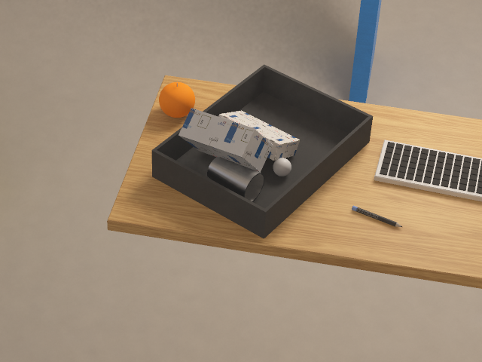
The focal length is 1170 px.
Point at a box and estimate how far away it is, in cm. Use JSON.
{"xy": [226, 139], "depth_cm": 239.8}
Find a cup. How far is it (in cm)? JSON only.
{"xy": [236, 178], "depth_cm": 242.1}
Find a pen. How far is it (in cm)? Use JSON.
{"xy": [376, 216], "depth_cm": 243.2}
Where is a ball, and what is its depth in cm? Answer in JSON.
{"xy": [282, 167], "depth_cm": 249.7}
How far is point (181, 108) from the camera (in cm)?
262.3
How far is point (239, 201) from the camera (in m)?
2.368
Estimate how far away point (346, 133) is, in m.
2.643
